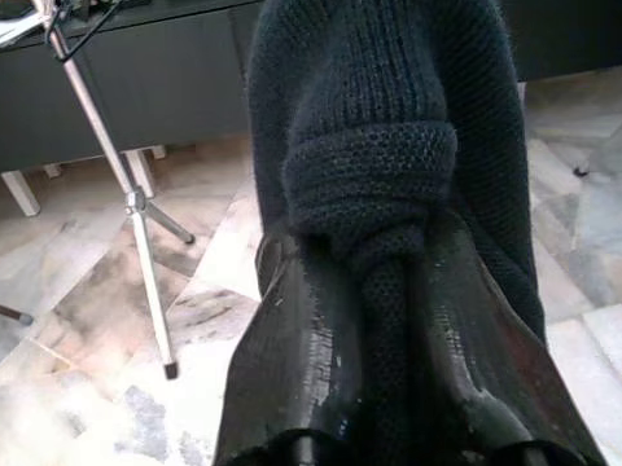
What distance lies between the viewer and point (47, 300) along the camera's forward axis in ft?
4.221

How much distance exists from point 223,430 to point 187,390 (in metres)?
1.036

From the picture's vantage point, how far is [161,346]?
104.3cm

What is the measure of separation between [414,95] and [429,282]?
27 millimetres

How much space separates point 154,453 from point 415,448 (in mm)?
990

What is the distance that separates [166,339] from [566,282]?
83.8cm

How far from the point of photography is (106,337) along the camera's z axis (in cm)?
116.6

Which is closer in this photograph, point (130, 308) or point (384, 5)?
point (384, 5)

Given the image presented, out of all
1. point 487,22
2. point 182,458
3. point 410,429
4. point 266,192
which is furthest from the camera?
point 182,458

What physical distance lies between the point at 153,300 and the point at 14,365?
0.395 metres

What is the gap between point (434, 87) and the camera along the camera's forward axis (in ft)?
0.253

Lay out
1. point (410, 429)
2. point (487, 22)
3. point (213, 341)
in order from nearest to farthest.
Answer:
1. point (410, 429)
2. point (487, 22)
3. point (213, 341)

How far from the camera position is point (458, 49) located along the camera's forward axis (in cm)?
8.6

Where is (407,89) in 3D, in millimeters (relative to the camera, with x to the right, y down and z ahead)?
(13, -20, 75)

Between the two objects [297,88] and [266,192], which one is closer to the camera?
[297,88]

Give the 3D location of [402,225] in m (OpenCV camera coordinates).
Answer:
(0.012, -0.001, 0.072)

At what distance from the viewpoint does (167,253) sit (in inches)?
54.07

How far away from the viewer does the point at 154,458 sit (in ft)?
3.016

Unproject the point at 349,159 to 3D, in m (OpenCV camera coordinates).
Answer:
(0.005, -0.010, 0.073)

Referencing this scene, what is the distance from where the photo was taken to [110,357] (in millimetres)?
1113

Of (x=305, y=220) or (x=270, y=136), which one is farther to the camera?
(x=270, y=136)

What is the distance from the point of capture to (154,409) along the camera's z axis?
998 millimetres
